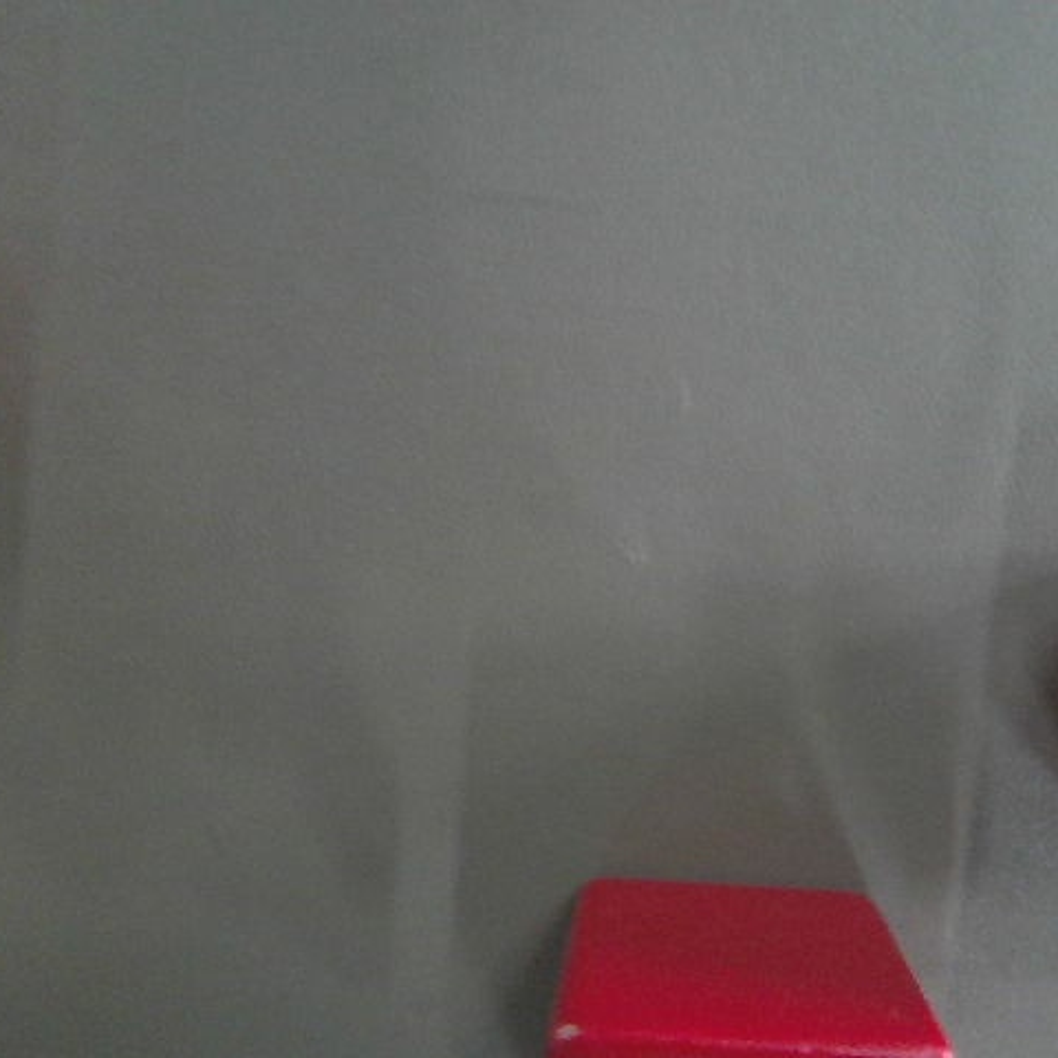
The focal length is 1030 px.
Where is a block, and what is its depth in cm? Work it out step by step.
Position in the image: (679, 968)
Edges: (565, 968), (907, 968)
Apparent size = 907 - 565 = 342 px
Real size ≈ 4.9 cm
Distance = focal length · real size / apparent size = 1030 · 4.9 / 342 = 14.8 cm
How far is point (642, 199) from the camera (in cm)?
17.1
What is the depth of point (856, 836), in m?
0.175
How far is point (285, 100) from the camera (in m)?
0.170
